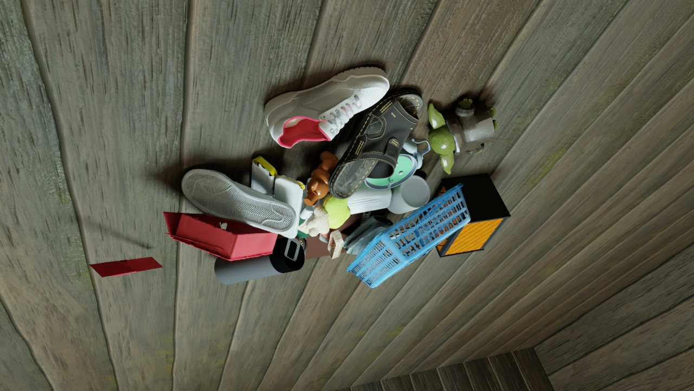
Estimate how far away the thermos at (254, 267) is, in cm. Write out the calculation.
Opposite edges: (214, 270), (305, 251)
Actual span across the view ≈ 22.9 cm
Span in pixels = sqrt((305 - 214)^2 + (270 - 251)^2) = 93 px
Focal length ≈ 500 px
Depth = focal length * actual span / span in pixels = 500 * 22.9 / 93 = 123.1 cm
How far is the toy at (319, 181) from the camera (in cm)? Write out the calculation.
Opposite edges: (328, 151), (312, 205)
Actual span across the view ≈ 11.9 cm
Span in pixels = sqrt((328 - 312)^2 + (205 - 151)^2) = 56 px
Depth = focal length * actual span / span in pixels = 500 * 11.9 / 56 = 106.2 cm
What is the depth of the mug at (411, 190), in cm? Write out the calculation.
Opposite edges: (387, 208), (428, 184)
Actual span across the view ≈ 11.4 cm
Span in pixels = sqrt((428 - 387)^2 + (208 - 184)^2) = 48 px
Depth = focal length * actual span / span in pixels = 500 * 11.4 / 48 = 118.8 cm
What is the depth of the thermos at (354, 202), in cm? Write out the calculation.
Opposite edges: (302, 211), (391, 194)
Actual span across the view ≈ 21.2 cm
Span in pixels = sqrt((391 - 302)^2 + (211 - 194)^2) = 91 px
Depth = focal length * actual span / span in pixels = 500 * 21.2 / 91 = 116.5 cm
